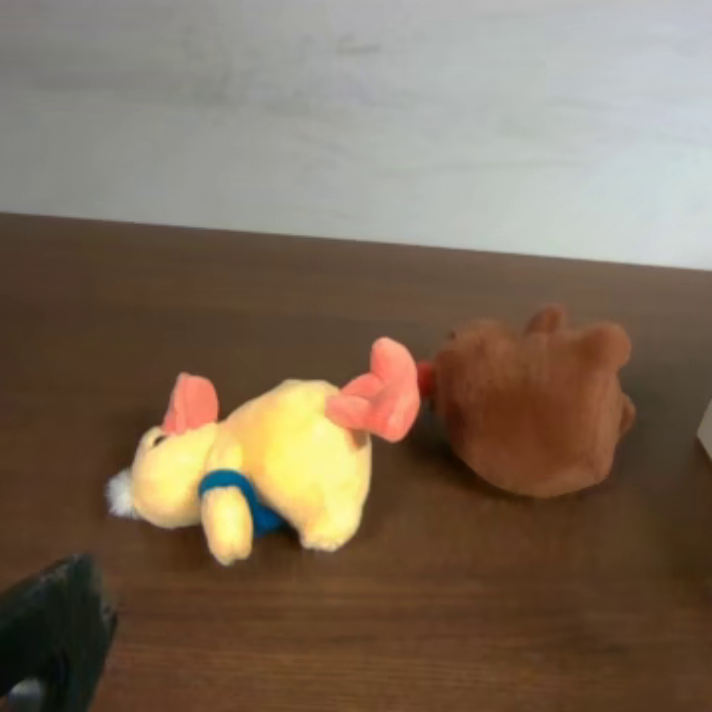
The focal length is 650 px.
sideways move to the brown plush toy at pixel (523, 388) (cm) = right: 5
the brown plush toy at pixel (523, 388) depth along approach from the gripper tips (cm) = 22
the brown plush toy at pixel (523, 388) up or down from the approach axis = down
